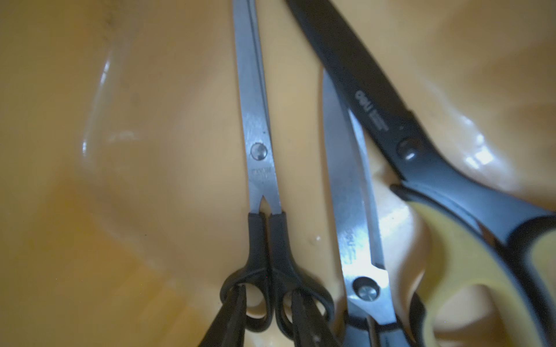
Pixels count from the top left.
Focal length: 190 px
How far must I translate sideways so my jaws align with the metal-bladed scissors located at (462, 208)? Just about 6.5 centimeters to the right.
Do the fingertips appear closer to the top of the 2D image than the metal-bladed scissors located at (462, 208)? No.
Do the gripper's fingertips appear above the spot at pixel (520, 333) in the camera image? Yes.
